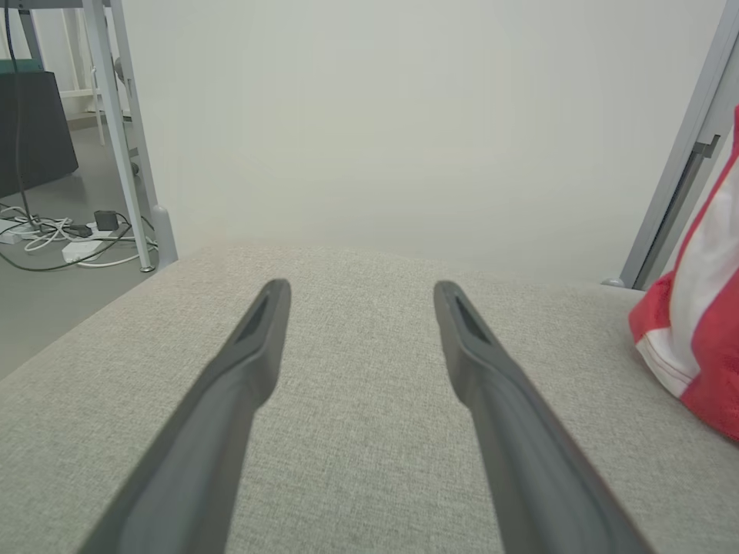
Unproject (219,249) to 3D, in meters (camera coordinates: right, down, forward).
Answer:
(-0.183, -0.033, 0.459)

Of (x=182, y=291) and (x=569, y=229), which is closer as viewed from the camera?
(x=182, y=291)

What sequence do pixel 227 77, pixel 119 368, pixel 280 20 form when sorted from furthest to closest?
pixel 227 77 → pixel 280 20 → pixel 119 368

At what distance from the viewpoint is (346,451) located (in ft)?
0.697

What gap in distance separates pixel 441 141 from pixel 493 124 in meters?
0.087

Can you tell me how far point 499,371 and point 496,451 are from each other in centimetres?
1.5

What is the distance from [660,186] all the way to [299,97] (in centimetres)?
62.6

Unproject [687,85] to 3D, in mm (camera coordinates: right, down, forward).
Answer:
(461, -278, 513)

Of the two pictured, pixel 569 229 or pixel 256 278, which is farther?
pixel 569 229

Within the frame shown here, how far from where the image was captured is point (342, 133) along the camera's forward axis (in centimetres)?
67.7

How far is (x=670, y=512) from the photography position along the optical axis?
18.5cm

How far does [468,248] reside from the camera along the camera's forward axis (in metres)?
0.720

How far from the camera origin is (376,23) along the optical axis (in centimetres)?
57.9

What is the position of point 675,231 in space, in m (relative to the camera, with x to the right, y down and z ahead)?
(0.512, -0.076, 0.608)

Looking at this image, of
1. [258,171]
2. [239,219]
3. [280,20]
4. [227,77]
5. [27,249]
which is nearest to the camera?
[280,20]

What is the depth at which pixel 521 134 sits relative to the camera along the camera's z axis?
1.977 ft

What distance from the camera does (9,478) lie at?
19.6 cm

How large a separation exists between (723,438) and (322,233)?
677 millimetres

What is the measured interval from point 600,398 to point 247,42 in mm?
730

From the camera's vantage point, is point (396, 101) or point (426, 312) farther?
point (396, 101)

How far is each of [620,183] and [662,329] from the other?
1.436 ft

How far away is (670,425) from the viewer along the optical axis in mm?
230

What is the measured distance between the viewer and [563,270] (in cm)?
68.7
